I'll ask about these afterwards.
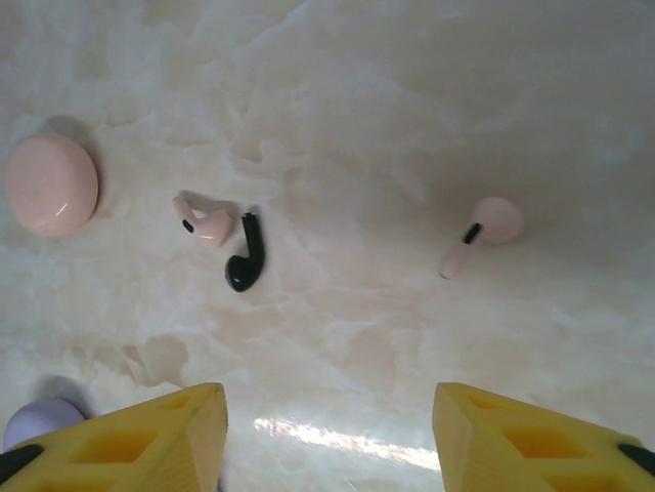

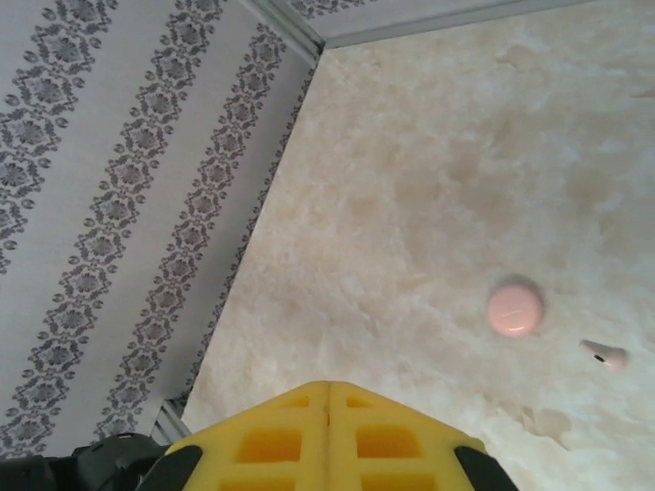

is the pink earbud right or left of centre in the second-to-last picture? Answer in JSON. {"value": "left"}
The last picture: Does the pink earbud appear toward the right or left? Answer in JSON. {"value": "right"}
